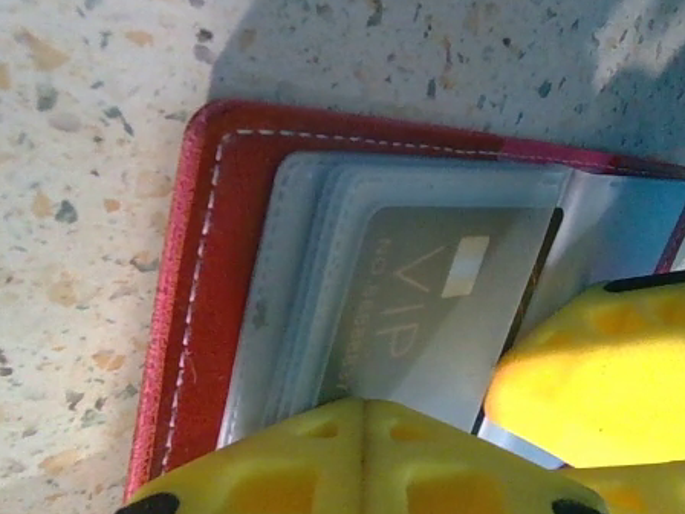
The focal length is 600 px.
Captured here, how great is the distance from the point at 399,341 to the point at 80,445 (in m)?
0.049

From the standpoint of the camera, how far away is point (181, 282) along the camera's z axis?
72 millimetres

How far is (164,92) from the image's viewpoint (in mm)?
63

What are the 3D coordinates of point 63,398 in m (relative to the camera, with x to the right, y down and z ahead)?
(-0.033, 0.017, 0.073)

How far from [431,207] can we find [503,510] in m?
0.043

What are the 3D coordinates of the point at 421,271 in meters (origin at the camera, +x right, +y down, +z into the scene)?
(0.012, 0.002, 0.094)

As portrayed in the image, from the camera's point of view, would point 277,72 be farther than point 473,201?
No

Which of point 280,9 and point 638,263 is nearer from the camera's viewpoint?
point 280,9

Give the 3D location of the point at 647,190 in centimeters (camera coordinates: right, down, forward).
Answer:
(7.4, -1.6, 14.2)

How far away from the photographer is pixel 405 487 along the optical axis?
6.9 cm

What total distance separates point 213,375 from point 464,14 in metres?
0.063

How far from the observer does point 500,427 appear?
0.442 ft

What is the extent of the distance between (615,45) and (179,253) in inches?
3.81

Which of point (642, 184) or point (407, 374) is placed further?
point (642, 184)

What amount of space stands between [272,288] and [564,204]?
6.9cm

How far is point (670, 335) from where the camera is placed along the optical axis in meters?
0.117

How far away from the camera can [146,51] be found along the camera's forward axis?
60 mm

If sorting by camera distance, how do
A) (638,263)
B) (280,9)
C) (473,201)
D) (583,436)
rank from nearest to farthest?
(280,9), (473,201), (583,436), (638,263)

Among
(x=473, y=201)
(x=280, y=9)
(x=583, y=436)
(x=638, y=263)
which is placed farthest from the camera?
(x=638, y=263)

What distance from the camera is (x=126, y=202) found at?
0.066m

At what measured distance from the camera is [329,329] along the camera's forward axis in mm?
86

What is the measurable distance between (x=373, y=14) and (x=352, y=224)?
28mm

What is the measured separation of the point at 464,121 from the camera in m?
0.097
